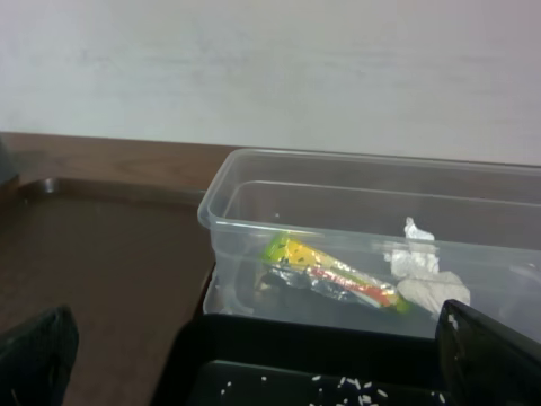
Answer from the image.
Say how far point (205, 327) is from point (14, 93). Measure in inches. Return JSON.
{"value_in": 24.9}
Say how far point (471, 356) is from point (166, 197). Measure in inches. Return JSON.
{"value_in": 16.6}
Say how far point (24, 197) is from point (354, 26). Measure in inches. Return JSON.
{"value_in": 19.7}
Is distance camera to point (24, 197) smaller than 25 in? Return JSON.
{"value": true}
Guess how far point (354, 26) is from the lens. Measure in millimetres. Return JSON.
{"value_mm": 512}
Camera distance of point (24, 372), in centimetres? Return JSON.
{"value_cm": 7.5}
